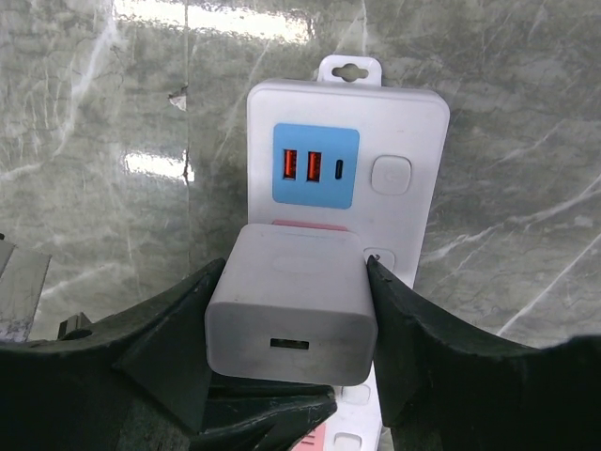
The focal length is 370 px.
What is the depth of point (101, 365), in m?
0.061
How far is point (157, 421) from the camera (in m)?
0.082
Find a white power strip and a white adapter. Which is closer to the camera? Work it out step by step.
White power strip: at (345, 154), depth ≈ 14.4 cm
White adapter: at (291, 317), depth ≈ 10.7 cm
Depths: 10.7 < 14.4
Closer: white adapter
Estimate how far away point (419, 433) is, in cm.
7.9
